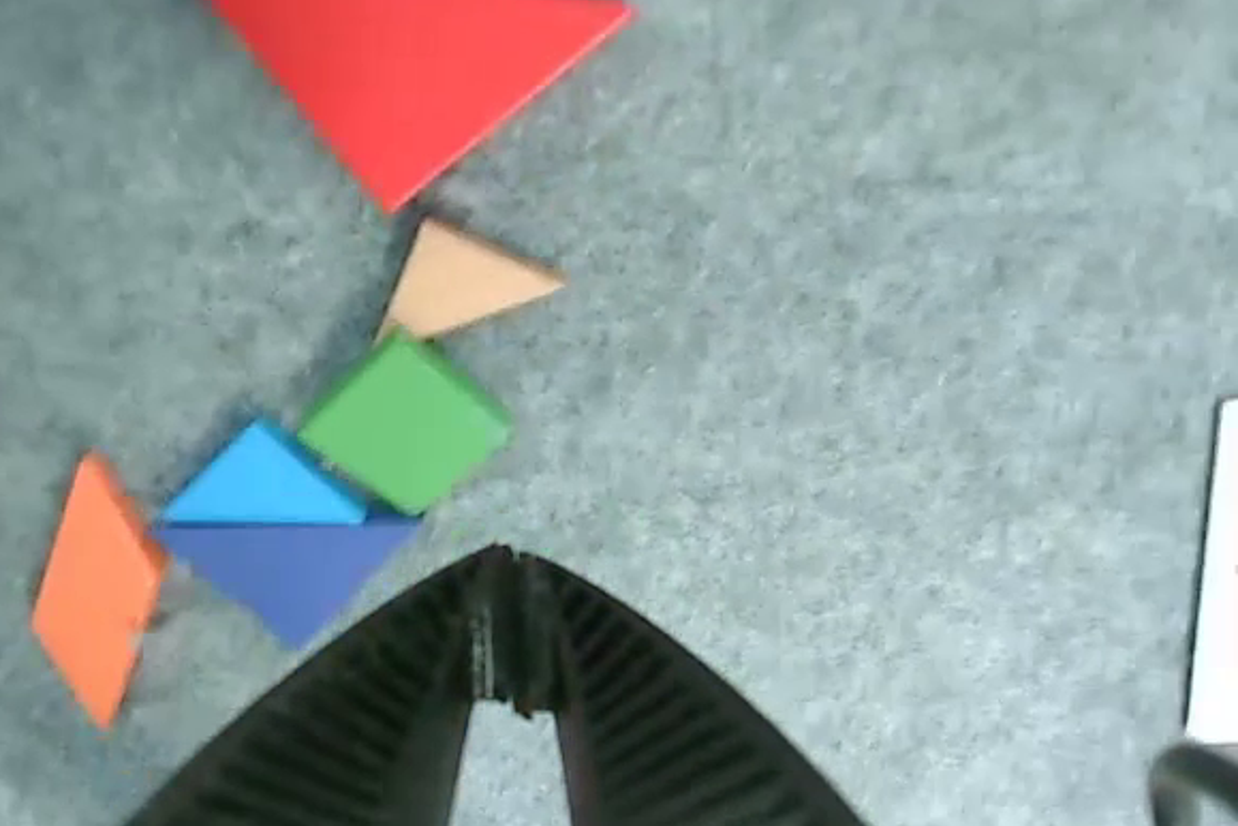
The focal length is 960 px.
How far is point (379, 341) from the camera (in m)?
0.22
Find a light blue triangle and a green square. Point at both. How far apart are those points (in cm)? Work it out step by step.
Light blue triangle: at (259, 486), depth ≈ 22.7 cm
Green square: at (405, 418), depth ≈ 21.9 cm
Gap in the image plane ≈ 3.9 cm
Depth gap = 22.7 − 21.9 = 0.8 cm
Distance = √(gap in the image plane² + depth gap²) = √(3.9² + 0.8²) = 4.0 cm
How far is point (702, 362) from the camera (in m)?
0.23
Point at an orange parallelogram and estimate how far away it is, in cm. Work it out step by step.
Pixel: (99, 583)
Opposite edges: (46, 573), (156, 608)
Apparent span = √((156 − 46)² + (608 − 573)²) = 115 px
Actual span ≈ 2.7 cm
Distance = focal length × actual span / apparent span = 960 × 2.7 / 115 = 22.5 cm
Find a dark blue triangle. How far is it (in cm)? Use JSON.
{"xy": [285, 568], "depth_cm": 23.5}
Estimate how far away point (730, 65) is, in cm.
21.0
